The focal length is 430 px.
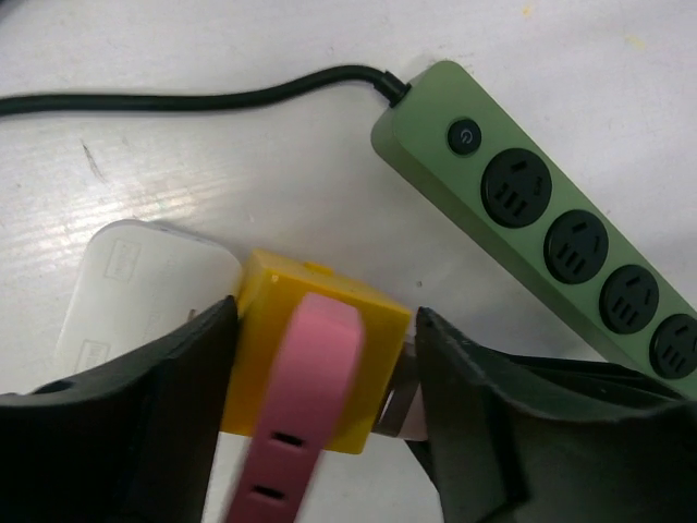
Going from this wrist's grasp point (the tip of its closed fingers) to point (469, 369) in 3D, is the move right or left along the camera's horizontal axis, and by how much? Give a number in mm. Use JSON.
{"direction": "right", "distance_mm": 32}

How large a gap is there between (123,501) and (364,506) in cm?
18.4

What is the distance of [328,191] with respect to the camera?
0.21m

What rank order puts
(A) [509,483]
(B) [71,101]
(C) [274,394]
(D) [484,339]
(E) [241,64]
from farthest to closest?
(D) [484,339] → (E) [241,64] → (B) [71,101] → (C) [274,394] → (A) [509,483]

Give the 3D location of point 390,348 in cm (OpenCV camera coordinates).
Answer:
(1.6, 3.0, 15.4)

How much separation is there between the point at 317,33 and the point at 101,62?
0.09 metres

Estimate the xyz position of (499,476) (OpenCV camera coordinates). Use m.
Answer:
(0.026, 0.036, 0.073)

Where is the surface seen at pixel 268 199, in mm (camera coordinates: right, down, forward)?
(-37, -30, 199)

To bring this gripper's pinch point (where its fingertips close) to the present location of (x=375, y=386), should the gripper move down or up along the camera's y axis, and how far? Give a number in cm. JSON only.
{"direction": "down", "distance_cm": 2.6}

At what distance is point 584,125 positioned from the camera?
23.5 cm

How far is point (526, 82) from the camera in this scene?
22.4 cm

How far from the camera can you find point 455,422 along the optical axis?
101 mm

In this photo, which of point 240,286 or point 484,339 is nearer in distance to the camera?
point 240,286

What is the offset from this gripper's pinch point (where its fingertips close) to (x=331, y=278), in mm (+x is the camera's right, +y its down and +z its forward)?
(0, -12, 20)

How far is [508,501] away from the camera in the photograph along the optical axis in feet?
0.23

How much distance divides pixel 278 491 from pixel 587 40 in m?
0.26

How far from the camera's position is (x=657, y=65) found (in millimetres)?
242

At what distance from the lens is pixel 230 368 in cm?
13.8

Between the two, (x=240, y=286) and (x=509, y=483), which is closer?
(x=509, y=483)

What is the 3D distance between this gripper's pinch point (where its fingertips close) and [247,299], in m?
0.03

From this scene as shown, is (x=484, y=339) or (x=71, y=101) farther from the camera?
(x=484, y=339)

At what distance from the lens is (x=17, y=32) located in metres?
0.17

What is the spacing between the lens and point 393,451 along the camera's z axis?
230 millimetres

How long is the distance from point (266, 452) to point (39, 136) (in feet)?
0.53

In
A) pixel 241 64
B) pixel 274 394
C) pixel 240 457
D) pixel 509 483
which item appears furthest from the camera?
pixel 240 457

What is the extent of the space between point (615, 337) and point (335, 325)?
0.18 metres

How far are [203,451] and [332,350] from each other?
44 mm
